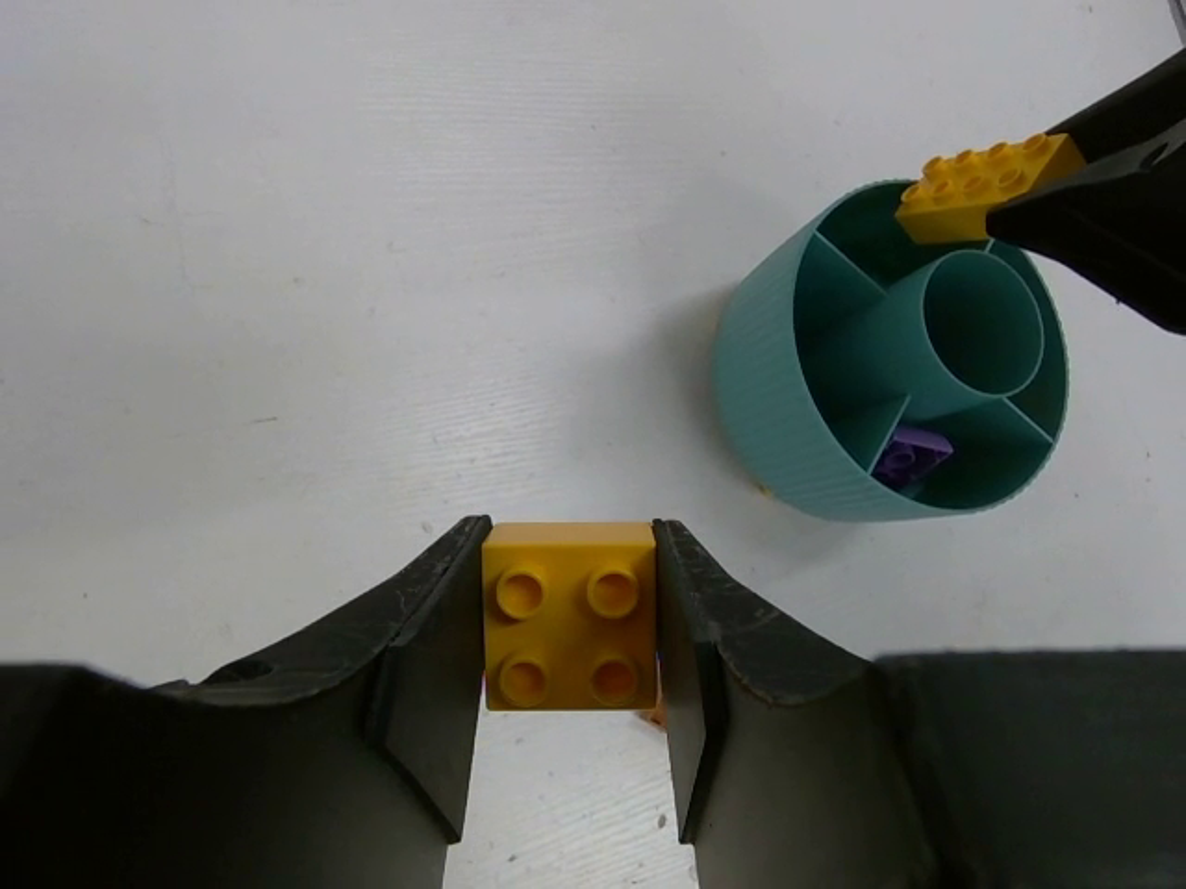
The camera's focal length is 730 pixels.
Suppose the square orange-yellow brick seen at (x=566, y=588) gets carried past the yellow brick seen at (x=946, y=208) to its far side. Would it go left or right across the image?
right

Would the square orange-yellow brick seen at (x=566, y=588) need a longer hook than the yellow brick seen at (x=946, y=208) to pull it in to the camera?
no

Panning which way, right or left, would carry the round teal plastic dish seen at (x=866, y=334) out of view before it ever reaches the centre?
left

